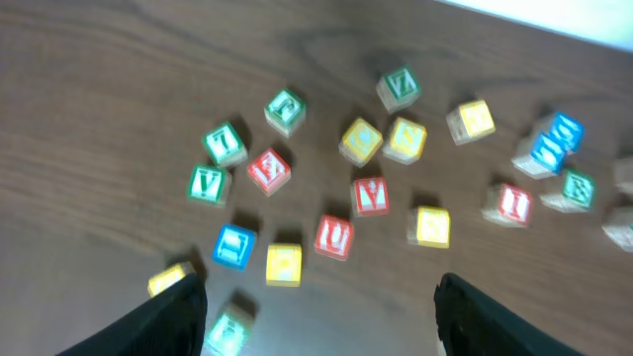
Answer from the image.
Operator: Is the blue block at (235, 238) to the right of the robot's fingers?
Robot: no
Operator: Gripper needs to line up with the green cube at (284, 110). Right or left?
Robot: left
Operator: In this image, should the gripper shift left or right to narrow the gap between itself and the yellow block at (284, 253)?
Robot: left
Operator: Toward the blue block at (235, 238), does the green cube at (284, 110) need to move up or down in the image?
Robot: down
